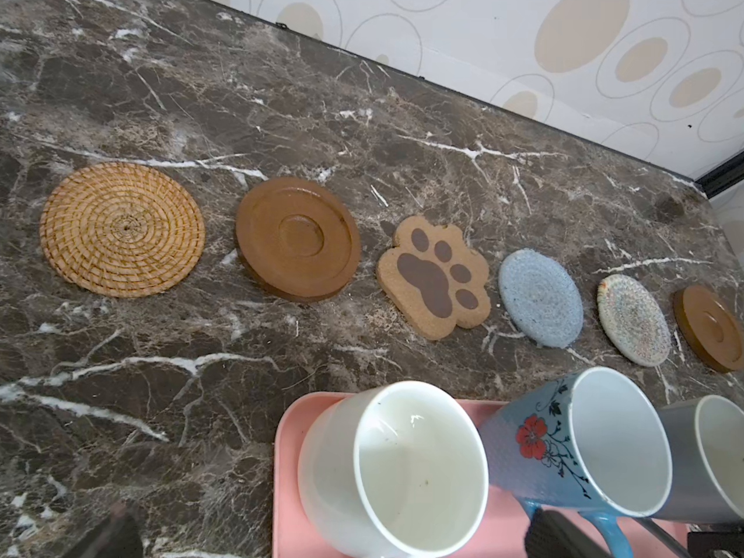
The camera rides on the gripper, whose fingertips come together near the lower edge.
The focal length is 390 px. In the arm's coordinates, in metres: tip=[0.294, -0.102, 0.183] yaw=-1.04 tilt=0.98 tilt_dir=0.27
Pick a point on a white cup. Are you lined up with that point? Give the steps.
White cup: pixel (409, 467)
Spot straight below the gripper: (231, 532)
Offset right in the picture ≈ 0.123 m
Offset up in the picture ≈ 0.038 m
Picture right, in the arm's axes = (cos(yaw), sin(yaw)) = (cos(-1.04), sin(-1.04)) = (0.506, -0.862)
Picture up, in the arm's axes = (-sin(yaw), cos(yaw)) = (0.862, 0.506)
Move = offset right · picture right + offset up · picture up = 0.123 · (0.506, -0.862) + 0.038 · (0.862, 0.506) = (0.095, -0.087) m
Target = tip + move = (0.294, -0.102) + (0.095, -0.087) = (0.389, -0.189) m
Distance to move = √(0.095² + (-0.087)²) = 0.129 m
Lined up (within 0.02 m)? 0.129 ≥ 0.02, so no
